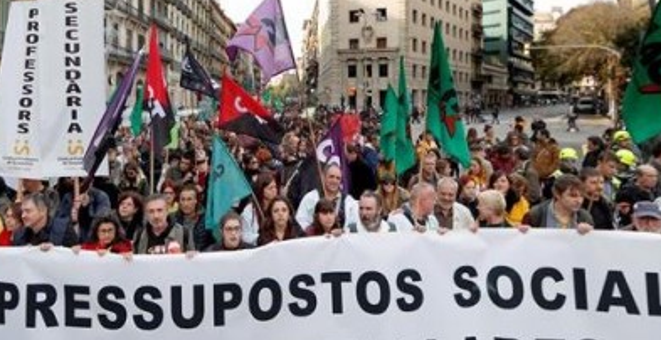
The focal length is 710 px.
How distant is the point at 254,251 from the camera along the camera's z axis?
433cm

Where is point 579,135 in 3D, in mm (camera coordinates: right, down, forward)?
(11436, -1579, 34399)

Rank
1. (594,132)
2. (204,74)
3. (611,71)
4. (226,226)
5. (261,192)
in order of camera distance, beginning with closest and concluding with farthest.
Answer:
1. (226,226)
2. (261,192)
3. (204,74)
4. (594,132)
5. (611,71)

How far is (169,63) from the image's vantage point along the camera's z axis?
180 ft

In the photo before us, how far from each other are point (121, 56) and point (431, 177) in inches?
1502

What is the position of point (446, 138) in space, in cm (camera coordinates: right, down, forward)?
(139, -37, 881)

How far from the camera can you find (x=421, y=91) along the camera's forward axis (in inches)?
3062

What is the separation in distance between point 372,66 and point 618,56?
34.2m

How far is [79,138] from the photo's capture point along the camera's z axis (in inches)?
233

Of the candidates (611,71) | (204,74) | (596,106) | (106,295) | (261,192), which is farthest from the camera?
(596,106)

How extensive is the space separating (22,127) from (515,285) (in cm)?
418

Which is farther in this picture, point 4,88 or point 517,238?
point 4,88

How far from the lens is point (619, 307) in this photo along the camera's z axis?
4.46m

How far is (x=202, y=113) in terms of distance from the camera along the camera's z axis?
1126 inches

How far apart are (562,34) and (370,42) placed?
86.1ft

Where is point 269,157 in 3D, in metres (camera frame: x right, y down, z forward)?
(-0.99, -0.20, 11.54)

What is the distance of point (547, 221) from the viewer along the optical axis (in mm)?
5639

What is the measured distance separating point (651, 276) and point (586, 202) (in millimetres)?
2286

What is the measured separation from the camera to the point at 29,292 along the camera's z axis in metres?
4.21

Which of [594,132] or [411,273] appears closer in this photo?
[411,273]

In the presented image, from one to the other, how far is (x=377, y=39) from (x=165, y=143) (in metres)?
67.8

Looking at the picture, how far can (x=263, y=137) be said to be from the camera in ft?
24.9
